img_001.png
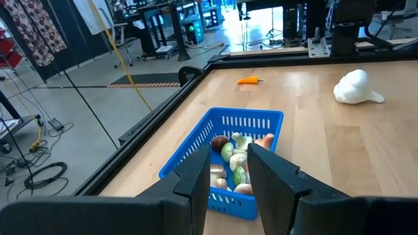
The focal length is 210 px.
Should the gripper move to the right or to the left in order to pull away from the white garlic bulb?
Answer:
left
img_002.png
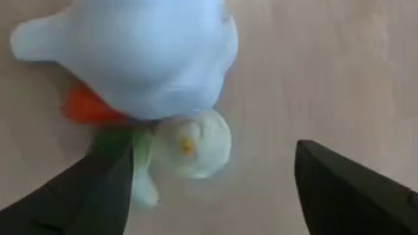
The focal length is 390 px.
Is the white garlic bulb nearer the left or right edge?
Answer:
left
